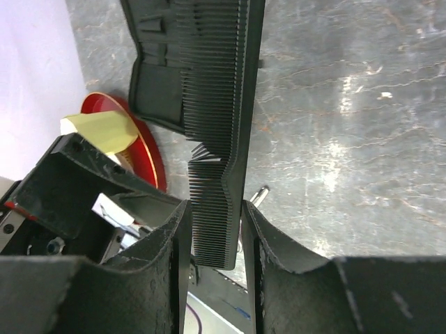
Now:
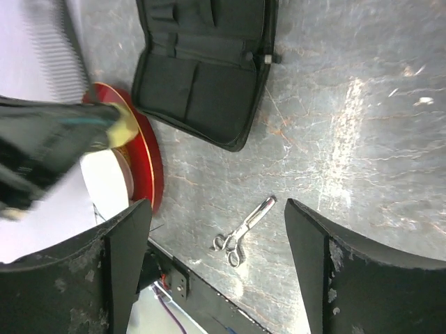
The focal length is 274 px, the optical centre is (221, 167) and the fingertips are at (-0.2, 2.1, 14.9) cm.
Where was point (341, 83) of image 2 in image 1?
[316, 83]
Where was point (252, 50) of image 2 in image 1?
[236, 57]
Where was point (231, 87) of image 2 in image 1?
[219, 91]
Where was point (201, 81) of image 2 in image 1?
[192, 87]
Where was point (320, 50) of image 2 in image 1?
[295, 54]
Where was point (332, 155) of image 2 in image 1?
[313, 146]
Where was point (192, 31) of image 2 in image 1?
[180, 41]
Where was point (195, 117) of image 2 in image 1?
[189, 120]
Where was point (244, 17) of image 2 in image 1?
[226, 28]
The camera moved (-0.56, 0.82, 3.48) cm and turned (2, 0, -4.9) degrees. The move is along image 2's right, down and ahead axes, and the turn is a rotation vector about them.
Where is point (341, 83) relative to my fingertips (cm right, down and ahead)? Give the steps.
Match in image 1: (316, 83)
Lens distortion: small
With the camera's turn undone = (316, 83) rotated by (-2, 0, 4.9) degrees = (321, 102)
Parallax in x = 321 - 341 = -20 px
Pixels from centre = 321 - 221 = 100 px
Depth = (focal length * move right - pixels from centre * move ahead) / parallax = (274 * (-0.56) - 100 * 3.48) / (-20) = (-153.44 - 348) / (-20) = -501.44 / (-20) = 25.1 cm
Right of the camera ≈ 11.1 cm
Down from the camera ≈ -7.8 cm
From the fingertips = (right, down, depth) - fingertips = (11.1, -7.8, 25.1) - (-0.2, 2.1, 14.9) = (11.3, -9.9, 10.2) cm
If I closed now, would that point be between the fingertips? no
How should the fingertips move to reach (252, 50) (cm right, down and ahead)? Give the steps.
Match in image 1: (236, 57)
Lens distortion: small
With the camera's turn undone = (236, 57) rotated by (-2, 0, 4.9) degrees = (245, 70)
Parallax in y = 70 - 50 = 20 px
Pixels from centre = 70 - 167 = -97 px
Depth = (focal length * move down - pixels from centre * move ahead) / parallax = (274 * 0.82 - (-97) * 3.48) / 20 = (224.68 - (-337.56)) / 20 = 562.24 / 20 = 28.1 cm
Right of the camera ≈ 3.2 cm
Down from the camera ≈ -12.2 cm
From the fingertips = (right, down, depth) - fingertips = (3.2, -12.2, 28.1) - (-0.2, 2.1, 14.9) = (3.4, -14.3, 13.2) cm
If I closed now, would that point be between the fingertips? no
